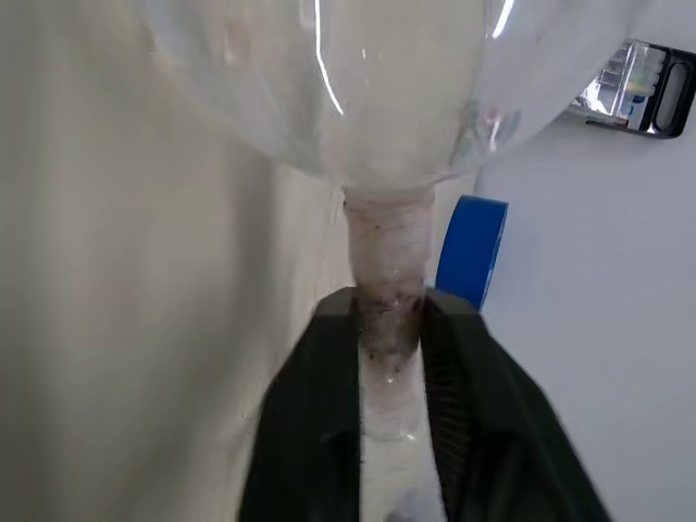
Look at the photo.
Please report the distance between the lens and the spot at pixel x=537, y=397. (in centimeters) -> About 6.5 centimeters from the camera.
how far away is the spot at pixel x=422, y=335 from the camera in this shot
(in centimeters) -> Around 9.1 centimeters.
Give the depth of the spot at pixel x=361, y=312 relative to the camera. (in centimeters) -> About 9.2 centimeters from the camera.
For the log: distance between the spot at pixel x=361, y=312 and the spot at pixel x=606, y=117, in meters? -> Somewhere around 0.524 meters.
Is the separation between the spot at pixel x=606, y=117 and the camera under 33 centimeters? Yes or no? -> no
